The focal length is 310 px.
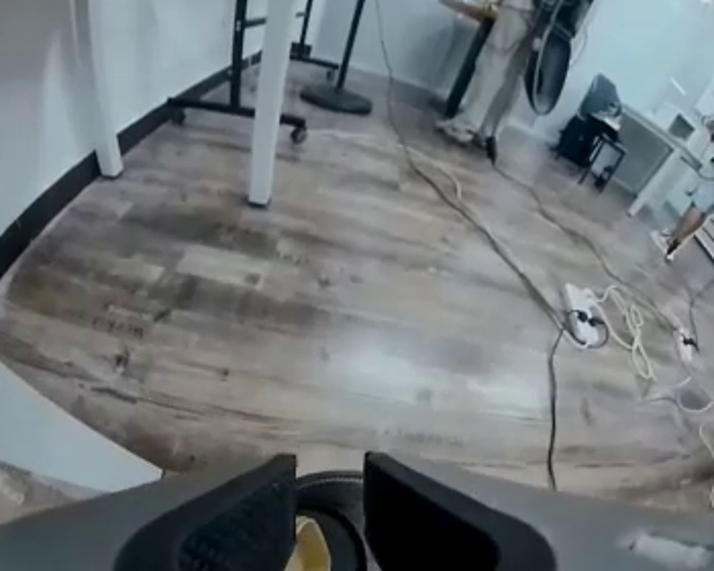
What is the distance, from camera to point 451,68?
8.308 feet

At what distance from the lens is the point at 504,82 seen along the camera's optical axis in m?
1.488

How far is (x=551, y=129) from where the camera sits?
2806 millimetres

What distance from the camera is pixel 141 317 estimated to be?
0.553m

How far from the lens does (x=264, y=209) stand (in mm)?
870

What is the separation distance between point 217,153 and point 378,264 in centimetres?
72.0

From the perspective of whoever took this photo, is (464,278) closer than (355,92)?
Yes

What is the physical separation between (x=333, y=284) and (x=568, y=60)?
72.87 inches

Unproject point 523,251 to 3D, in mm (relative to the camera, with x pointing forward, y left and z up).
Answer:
(1127, -647, 134)

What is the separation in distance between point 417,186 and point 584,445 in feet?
3.419

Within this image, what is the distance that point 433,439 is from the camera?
563mm

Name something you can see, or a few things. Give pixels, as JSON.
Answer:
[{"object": "bin", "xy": [343, 490]}]

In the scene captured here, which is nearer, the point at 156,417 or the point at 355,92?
the point at 156,417

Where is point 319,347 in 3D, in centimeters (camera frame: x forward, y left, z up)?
(62.8, 7.8, -13.0)

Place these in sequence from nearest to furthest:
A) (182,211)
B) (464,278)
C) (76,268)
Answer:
(76,268) < (182,211) < (464,278)

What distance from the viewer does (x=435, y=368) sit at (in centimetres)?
67.4

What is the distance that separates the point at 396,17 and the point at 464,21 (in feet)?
1.961

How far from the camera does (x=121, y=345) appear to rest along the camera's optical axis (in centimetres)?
50.1
